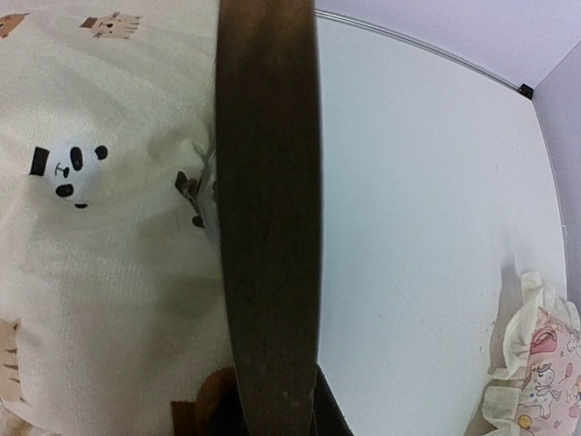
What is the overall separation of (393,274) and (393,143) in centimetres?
15.3

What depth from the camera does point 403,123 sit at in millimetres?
353

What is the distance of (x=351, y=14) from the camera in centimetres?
43.8

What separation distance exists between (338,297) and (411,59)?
36.9cm

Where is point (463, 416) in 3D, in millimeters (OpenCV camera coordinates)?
(184, 203, 239)

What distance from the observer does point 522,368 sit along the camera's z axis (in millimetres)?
228

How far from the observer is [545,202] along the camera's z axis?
0.349m

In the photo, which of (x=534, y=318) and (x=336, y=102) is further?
(x=336, y=102)

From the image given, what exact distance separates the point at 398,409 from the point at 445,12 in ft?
1.832

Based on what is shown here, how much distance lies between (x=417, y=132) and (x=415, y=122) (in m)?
0.016

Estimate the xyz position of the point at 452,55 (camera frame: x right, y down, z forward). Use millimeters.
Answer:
(296, -286, 444)

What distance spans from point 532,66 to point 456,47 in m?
0.165

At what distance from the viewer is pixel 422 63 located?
40.6 cm

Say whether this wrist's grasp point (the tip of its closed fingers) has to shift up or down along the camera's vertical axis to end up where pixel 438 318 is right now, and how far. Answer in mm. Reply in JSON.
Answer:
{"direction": "down", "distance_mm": 47}

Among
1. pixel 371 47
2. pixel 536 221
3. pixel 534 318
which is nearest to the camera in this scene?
pixel 534 318

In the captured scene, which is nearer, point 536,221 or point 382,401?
point 382,401

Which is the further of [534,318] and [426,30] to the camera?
[426,30]

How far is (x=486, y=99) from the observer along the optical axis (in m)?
0.401

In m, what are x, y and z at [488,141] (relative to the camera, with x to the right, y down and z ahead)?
(0.290, -0.109, 0.368)

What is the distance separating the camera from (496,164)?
13.97 inches

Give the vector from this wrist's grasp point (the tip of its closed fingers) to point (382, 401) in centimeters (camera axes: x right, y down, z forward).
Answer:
(9.0, 11.5, 14.8)

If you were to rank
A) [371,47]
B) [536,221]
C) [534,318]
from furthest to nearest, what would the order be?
[371,47]
[536,221]
[534,318]

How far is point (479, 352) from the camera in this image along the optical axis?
10.43 inches

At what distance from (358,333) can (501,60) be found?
21.44 inches

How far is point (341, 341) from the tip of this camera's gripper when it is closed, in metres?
0.181

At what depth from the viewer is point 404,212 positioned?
1.017 ft
